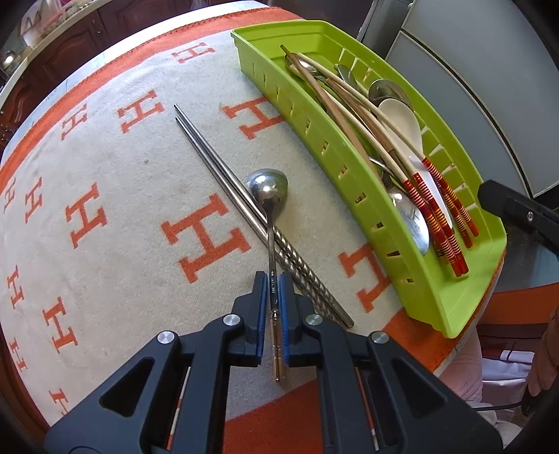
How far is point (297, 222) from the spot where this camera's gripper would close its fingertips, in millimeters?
38

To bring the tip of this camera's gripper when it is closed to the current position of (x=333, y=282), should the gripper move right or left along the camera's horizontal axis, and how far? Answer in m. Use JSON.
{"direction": "right", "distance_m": 0.039}

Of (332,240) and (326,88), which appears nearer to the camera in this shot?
(332,240)

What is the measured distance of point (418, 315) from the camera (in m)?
0.112

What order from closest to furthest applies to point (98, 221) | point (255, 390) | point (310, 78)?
point (255, 390) < point (98, 221) < point (310, 78)

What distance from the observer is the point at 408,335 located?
0.121 metres

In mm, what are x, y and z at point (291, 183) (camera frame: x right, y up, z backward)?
(12, 25, -149)

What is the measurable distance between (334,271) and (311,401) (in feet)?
0.311

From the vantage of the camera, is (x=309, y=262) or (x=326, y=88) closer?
(x=309, y=262)

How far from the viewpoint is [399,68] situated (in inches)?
16.73

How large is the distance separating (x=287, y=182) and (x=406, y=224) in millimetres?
86

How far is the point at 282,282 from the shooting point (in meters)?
0.106

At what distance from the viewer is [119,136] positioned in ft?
0.496

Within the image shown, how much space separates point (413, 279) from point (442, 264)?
0.068 metres

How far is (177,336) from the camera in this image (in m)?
0.065

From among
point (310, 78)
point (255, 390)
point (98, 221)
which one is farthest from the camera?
point (310, 78)

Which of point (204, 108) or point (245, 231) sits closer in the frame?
point (245, 231)

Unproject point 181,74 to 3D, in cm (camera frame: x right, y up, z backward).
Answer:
(-10.1, 15.8, -17.8)

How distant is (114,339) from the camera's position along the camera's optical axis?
10.5cm

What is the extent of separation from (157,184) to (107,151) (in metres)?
0.077

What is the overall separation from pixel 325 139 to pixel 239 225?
0.078m

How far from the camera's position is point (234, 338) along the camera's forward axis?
2.79 inches

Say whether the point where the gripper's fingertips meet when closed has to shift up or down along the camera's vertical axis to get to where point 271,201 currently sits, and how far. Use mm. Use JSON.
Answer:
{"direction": "up", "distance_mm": 46}

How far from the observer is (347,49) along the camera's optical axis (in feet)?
0.553

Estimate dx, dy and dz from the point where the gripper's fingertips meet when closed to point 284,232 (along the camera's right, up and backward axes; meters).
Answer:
(0.007, 0.026, -0.008)

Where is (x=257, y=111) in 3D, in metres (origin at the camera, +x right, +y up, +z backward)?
(-0.014, 0.092, -0.166)
